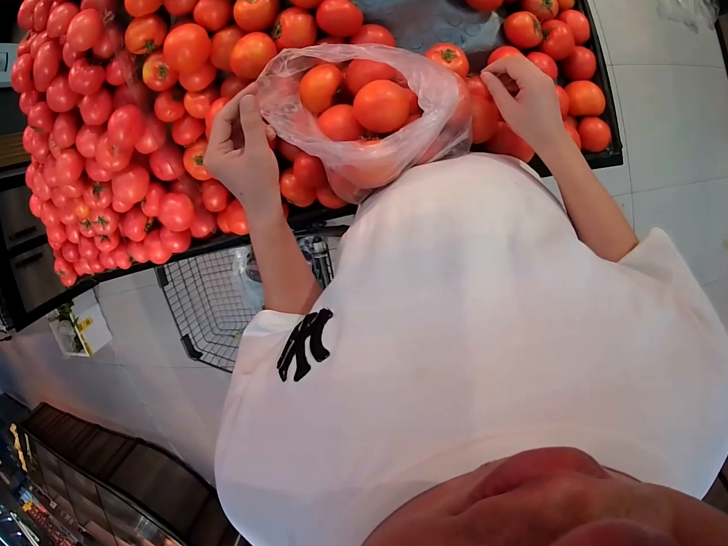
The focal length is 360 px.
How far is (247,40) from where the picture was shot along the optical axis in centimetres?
36.5

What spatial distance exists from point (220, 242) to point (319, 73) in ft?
1.379

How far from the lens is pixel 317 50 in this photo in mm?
372

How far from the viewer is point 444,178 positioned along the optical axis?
375 mm

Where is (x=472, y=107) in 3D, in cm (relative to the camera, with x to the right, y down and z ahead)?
(13.5, -21.1, 40.2)

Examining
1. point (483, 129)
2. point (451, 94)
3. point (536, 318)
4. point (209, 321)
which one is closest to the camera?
point (536, 318)

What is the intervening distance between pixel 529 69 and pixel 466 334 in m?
0.308

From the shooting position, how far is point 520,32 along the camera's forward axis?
377 mm

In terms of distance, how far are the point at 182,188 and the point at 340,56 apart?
0.388 metres

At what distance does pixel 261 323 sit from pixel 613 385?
381 mm

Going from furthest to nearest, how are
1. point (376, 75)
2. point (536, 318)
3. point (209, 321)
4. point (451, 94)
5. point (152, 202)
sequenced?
point (209, 321) > point (152, 202) > point (376, 75) > point (451, 94) > point (536, 318)

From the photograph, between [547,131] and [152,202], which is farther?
[152,202]

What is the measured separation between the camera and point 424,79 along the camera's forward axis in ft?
1.100

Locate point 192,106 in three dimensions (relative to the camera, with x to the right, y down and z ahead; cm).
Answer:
(-28.7, -25.8, 47.7)

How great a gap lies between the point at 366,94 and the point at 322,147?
0.090m

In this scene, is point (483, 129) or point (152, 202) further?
point (152, 202)

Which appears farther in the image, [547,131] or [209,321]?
[209,321]

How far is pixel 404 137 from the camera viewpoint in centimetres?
34.3

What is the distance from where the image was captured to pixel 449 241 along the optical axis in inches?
11.52

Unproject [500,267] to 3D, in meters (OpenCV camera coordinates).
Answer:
(0.103, -0.003, 0.255)

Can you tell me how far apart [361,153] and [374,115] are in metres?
0.068

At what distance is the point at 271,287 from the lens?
0.405 metres

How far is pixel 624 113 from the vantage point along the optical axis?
45.33 inches
